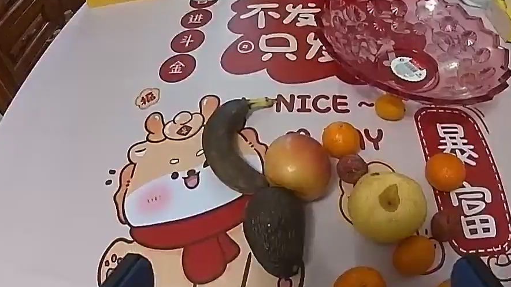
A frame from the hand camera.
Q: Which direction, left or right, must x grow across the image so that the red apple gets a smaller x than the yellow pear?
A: Right.
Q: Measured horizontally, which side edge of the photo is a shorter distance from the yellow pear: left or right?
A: Right.
